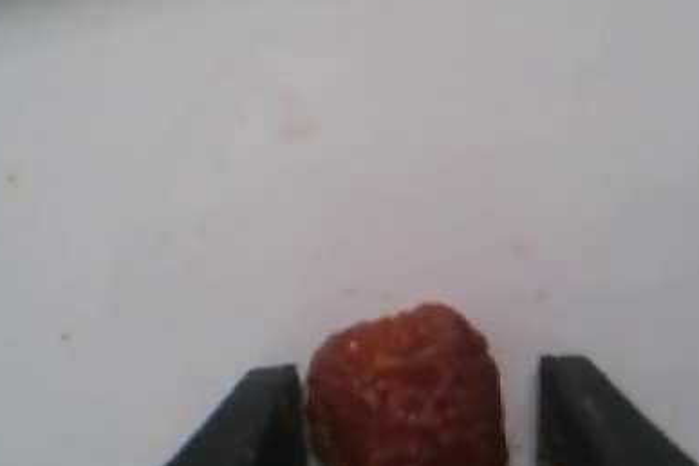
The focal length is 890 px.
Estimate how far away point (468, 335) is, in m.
0.10
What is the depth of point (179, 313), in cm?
12.2
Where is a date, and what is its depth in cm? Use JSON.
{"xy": [409, 418], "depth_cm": 9.6}
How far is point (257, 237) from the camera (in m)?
0.12
